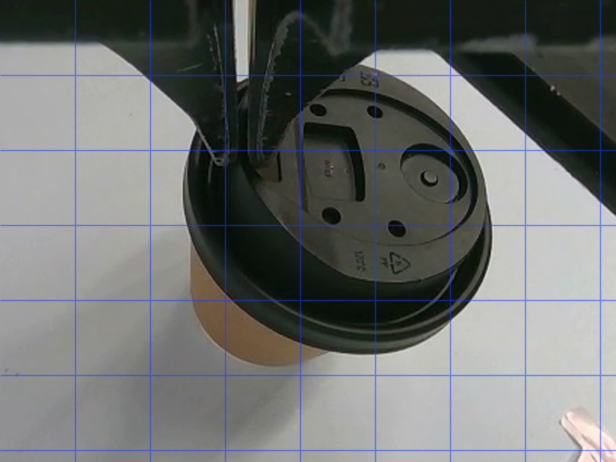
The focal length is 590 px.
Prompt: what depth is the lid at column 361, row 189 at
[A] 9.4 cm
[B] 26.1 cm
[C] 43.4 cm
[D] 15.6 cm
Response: D

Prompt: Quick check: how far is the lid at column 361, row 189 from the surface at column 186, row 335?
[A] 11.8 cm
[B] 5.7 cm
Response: A

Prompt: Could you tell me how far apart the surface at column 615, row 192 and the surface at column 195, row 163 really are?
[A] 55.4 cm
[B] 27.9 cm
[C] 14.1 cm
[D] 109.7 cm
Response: B

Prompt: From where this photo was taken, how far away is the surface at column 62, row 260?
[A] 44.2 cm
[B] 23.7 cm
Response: B

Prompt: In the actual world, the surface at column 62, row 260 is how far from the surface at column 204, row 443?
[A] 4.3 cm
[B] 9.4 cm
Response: B

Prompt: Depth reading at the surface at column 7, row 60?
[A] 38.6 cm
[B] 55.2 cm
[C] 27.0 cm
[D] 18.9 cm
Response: C

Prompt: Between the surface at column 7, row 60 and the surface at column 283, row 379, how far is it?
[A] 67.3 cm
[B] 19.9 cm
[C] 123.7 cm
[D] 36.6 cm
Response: B

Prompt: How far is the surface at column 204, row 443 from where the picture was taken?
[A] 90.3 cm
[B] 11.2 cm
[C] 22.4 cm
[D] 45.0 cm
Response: C

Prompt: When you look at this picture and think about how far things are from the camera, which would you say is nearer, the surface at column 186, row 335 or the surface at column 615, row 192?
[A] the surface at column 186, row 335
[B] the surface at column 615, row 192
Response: A

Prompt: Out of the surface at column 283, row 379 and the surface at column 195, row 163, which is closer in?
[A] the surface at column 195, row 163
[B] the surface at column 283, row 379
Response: A

